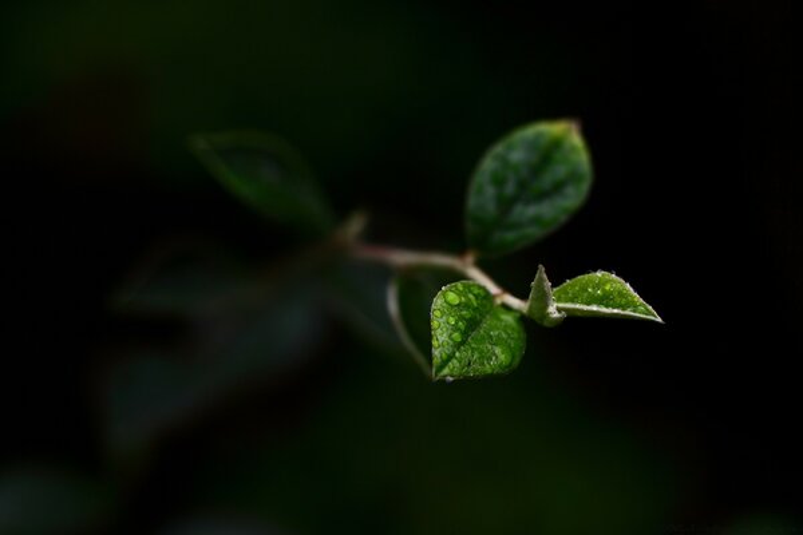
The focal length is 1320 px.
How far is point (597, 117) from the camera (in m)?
0.205
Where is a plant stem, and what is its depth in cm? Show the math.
Pixel: (436, 262)
Edge pixels: (353, 244), (526, 304)
Size in pixels = sqrt((526 - 353)**2 + (304 - 244)**2) = 183 px
Real size ~ 2.1 cm
Depth = focal length * real size / size in pixels = 1320 * 2.1 / 183 = 15.1 cm
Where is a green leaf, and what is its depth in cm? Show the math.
Pixel: (265, 177)
Edge pixels: (197, 134), (332, 222)
Size in pixels = sqrt((332 - 197)**2 + (222 - 134)**2) = 161 px
Real size ~ 2.0 cm
Depth = focal length * real size / size in pixels = 1320 * 2.0 / 161 = 16.4 cm
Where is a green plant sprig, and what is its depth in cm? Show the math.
Pixel: (493, 229)
Edge pixels: (192, 145), (661, 321)
Size in pixels = sqrt((661 - 192)**2 + (321 - 145)**2) = 501 px
Real size ~ 5.7 cm
Depth = focal length * real size / size in pixels = 1320 * 5.7 / 501 = 15.0 cm
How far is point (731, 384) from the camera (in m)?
0.201
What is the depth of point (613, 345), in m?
0.207
